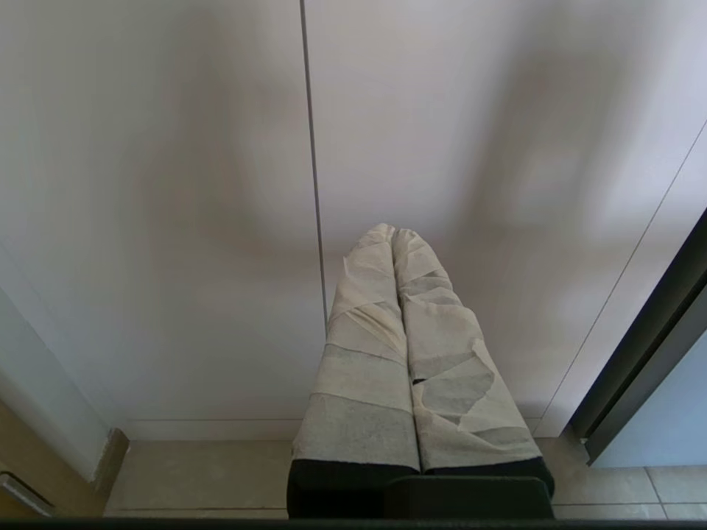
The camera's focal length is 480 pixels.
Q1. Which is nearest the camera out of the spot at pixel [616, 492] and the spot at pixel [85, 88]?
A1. The spot at pixel [85, 88] is closest.

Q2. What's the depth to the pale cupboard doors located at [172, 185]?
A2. I'd estimate 593 millimetres.

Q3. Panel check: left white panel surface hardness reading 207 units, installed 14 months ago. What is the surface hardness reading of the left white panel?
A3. The left white panel's surface hardness reading is 207 units.

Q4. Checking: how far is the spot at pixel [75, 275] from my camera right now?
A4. Roughly 692 millimetres.

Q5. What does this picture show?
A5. A gripper with two fingers wrapped in pale tape points at plain white panels that look like cupboard doors, above a tiled floor.

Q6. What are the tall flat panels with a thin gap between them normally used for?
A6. Closing off storage space

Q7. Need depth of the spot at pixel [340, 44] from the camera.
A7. It's about 484 millimetres away.

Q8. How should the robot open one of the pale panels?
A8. Gently, pulling by its edge

